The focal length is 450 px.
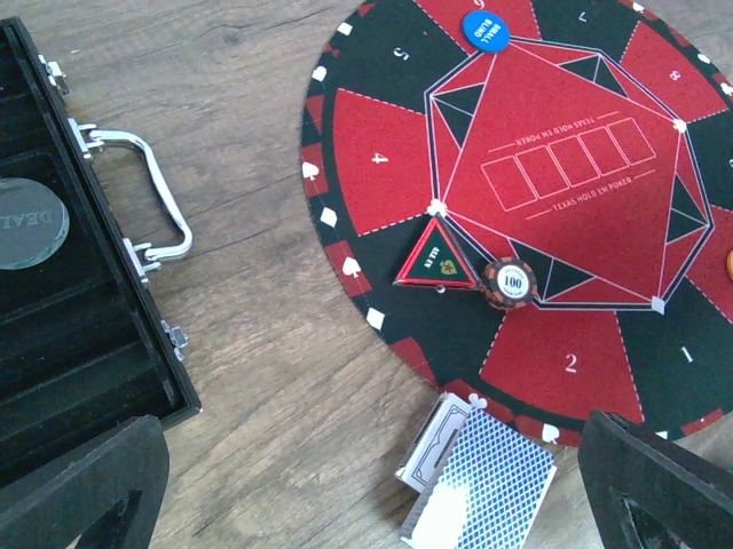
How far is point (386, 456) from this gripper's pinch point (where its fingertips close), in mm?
220

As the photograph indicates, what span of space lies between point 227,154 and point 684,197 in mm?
415

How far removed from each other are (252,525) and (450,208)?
265mm

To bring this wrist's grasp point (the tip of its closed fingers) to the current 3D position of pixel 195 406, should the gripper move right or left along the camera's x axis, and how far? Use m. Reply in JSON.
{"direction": "left", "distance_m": 0.101}

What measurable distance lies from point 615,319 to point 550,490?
0.146 meters

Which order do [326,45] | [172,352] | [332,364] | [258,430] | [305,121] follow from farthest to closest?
[326,45]
[305,121]
[332,364]
[258,430]
[172,352]

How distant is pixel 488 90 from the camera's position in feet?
1.347

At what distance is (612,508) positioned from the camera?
0.083 meters

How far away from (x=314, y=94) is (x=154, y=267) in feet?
0.637

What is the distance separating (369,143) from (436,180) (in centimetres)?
6.3

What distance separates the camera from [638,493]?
2.95 inches

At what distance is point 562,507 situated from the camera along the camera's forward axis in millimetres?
312

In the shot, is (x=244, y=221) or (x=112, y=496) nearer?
(x=112, y=496)

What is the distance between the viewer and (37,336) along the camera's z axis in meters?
0.262

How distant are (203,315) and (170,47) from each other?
225 mm

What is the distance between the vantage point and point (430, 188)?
0.366 metres

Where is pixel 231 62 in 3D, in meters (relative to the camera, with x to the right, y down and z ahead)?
(-0.115, -0.178, 0.367)

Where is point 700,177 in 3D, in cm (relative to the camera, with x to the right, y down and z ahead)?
(32.2, -9.8, 43.3)

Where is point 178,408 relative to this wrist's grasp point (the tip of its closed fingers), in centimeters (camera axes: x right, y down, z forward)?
(-11.1, 4.0, 16.0)

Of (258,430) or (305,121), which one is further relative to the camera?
(305,121)

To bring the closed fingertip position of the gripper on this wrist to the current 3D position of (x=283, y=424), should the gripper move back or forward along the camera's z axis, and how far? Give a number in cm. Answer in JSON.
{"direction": "forward", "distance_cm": 19.6}

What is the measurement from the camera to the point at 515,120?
406mm

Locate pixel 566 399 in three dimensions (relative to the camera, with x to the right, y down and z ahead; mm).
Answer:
(146, 91, 334)

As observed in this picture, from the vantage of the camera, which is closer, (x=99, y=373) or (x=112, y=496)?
(x=112, y=496)

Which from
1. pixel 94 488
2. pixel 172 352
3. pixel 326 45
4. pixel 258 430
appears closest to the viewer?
pixel 94 488

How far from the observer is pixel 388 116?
1.245 ft

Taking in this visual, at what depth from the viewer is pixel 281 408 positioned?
29.4 centimetres
